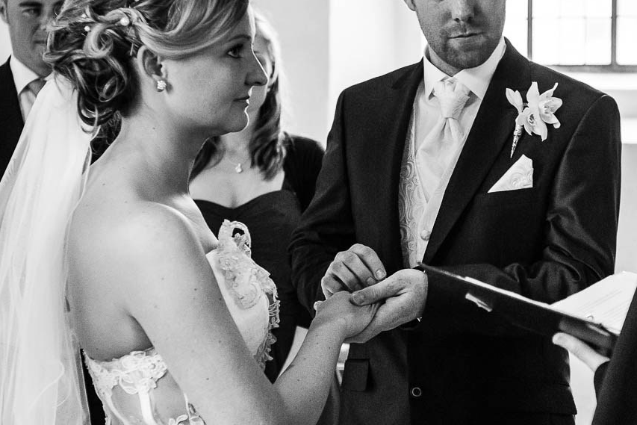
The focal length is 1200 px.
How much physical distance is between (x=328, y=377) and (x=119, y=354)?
361 mm

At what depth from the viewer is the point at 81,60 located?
212 centimetres

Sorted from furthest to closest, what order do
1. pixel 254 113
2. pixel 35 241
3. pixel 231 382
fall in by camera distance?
pixel 254 113 > pixel 35 241 > pixel 231 382

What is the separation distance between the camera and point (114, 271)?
196 cm

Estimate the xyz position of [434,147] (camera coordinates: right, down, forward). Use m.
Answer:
(0.26, -0.15, 2.68)

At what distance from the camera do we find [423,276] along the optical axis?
2.38 meters

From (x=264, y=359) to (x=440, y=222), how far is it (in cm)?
51

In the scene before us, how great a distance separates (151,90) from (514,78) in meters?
0.91

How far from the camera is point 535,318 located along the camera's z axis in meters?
1.79

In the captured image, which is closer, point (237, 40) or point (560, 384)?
point (237, 40)

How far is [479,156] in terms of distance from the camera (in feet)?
8.41

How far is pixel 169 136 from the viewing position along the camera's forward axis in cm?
212

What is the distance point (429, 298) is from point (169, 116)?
0.64 meters

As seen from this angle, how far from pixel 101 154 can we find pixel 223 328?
100cm

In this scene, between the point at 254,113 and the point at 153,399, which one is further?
the point at 254,113

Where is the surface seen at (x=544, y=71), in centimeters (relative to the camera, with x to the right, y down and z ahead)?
(51, -32, 268)

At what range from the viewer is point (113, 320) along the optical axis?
2012 mm

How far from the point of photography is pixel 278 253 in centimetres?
359

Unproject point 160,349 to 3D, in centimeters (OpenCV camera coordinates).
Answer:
(-25, 22, 193)

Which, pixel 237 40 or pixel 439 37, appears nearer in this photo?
pixel 237 40

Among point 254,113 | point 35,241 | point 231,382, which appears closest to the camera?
point 231,382

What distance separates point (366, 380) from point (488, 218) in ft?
1.50

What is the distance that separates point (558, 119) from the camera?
8.41 ft
